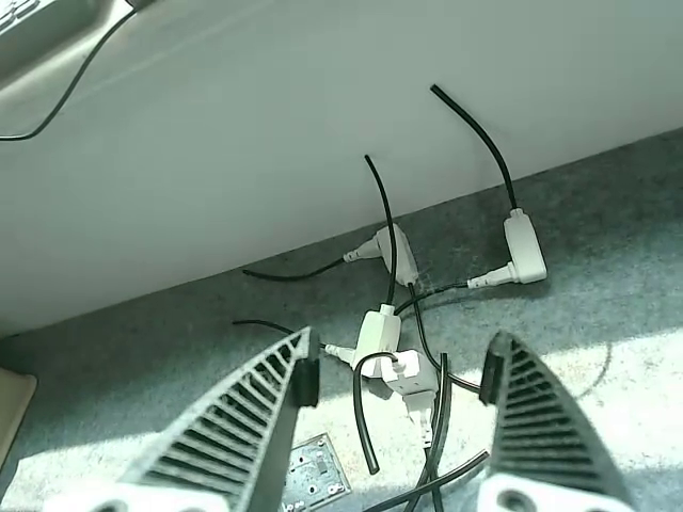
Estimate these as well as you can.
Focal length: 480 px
> Of the point at (560, 271) and the point at (93, 241), is the latter farther from the camera?
a: Yes
b: No
a: Yes
> What's the distance to the point at (658, 319) from the camera position?
a: 540 millimetres
b: 326 millimetres
b: 326 millimetres
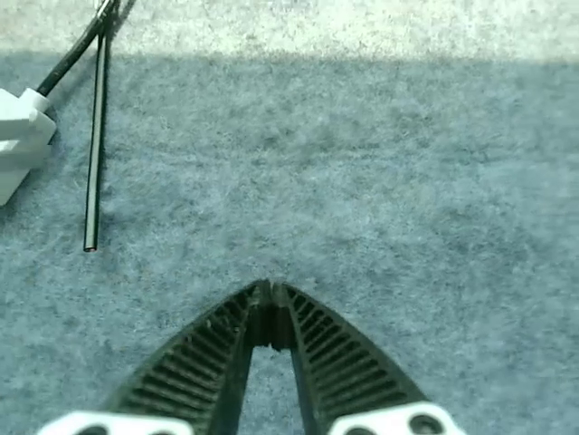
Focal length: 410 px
> What's the distance to the point at (532, 356) from the camera position?
a: 173 millimetres
b: 249 millimetres
a: 173 millimetres
